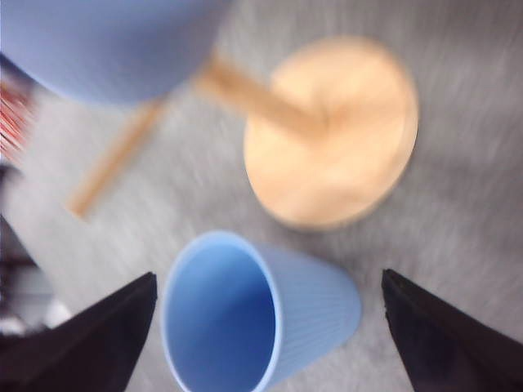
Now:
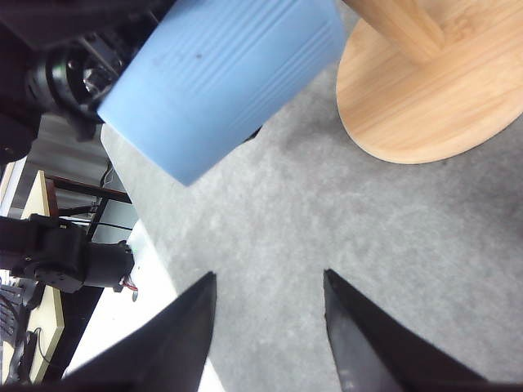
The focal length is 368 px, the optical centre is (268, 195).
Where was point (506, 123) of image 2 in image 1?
[381, 193]
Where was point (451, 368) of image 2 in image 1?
on the gripper
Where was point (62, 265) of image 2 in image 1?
out of view
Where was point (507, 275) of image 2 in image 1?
hidden
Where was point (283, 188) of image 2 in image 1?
hidden
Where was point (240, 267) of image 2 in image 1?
hidden
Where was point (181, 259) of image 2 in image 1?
hidden
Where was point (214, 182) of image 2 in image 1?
[138, 253]
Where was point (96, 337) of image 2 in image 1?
out of view
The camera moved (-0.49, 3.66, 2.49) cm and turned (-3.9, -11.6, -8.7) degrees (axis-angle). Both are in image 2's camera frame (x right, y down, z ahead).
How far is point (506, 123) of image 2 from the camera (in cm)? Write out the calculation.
In image 1: (381, 193)
Lens distortion: small
With the camera's turn undone = (381, 193) rotated by (3.9, 11.6, 8.7) degrees = (470, 191)
Disparity in y = 191 - 123 = 68 px
Pixels from centre = 191 - 195 = -4 px
Depth = (focal length * move down - pixels from centre * move ahead) / disparity = (368 * 3.66 - (-4) * 2.49) / 68 = (1346.88 - (-9.96)) / 68 = 1356.84 / 68 = 20.0 cm
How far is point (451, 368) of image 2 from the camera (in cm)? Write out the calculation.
In image 1: it moves with the camera, so can't triangulate
Depth by eye ~ 7.0 cm
